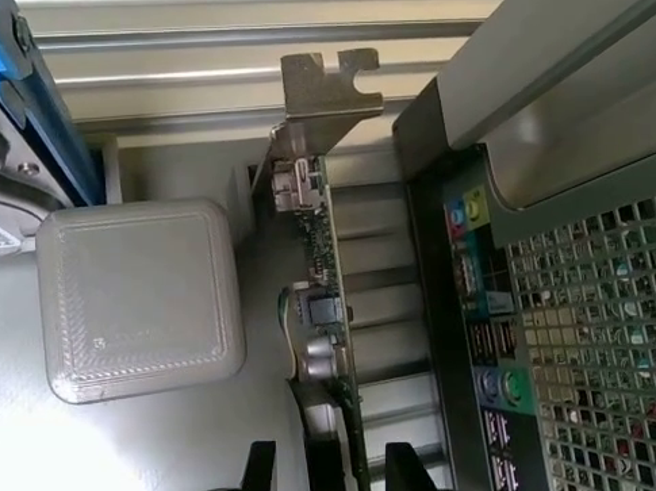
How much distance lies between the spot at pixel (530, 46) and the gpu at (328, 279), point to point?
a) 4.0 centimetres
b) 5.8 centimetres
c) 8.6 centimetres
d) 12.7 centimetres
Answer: c
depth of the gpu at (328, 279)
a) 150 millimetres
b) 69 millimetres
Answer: a
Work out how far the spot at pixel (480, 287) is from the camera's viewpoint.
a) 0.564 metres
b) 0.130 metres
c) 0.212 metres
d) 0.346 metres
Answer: c
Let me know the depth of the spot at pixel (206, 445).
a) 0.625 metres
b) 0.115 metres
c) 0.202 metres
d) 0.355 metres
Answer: c
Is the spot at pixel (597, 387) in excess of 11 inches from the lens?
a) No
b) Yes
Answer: a
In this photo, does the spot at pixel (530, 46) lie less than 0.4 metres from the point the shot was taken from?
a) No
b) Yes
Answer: b
